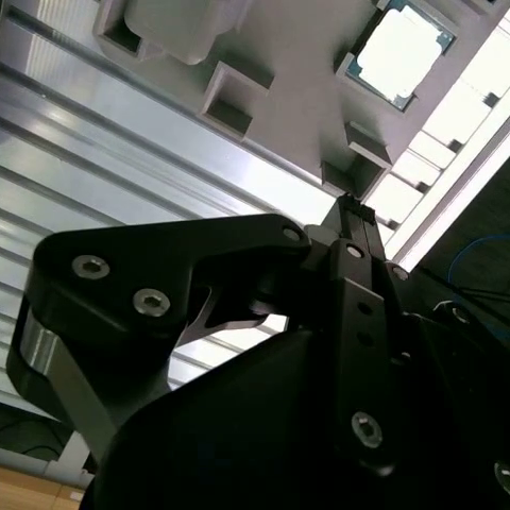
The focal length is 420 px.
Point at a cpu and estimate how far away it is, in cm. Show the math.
Pixel: (402, 51)
Edge pixels: (371, 34), (426, 74)
Size in pixels = √((426 − 371)² + (74 − 34)²) = 68 px
Actual size ≈ 4.3 cm
Distance from the camera = focal length × actual size / size in pixels = 420 × 4.3 / 68 = 26.6 cm
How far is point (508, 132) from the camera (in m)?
0.310
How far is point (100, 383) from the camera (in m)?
0.072
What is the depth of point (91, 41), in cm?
27.7
